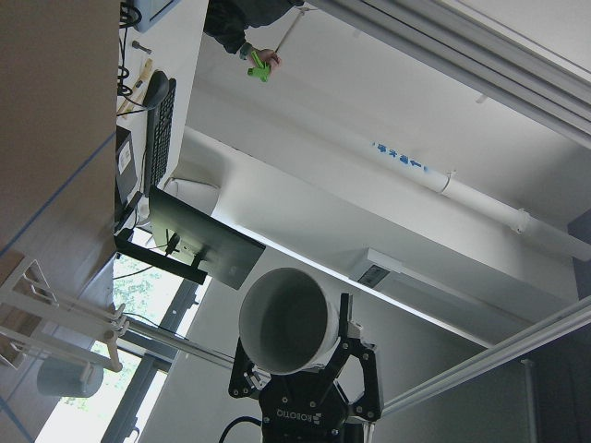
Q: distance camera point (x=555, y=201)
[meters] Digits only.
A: 2.947
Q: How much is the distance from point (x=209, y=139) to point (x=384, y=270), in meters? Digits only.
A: 1.347
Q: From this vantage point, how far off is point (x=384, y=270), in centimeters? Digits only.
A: 274.2
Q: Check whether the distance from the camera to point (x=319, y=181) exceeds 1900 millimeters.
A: Yes
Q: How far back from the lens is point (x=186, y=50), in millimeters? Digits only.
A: 1279
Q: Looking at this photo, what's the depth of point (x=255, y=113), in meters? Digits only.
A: 2.585
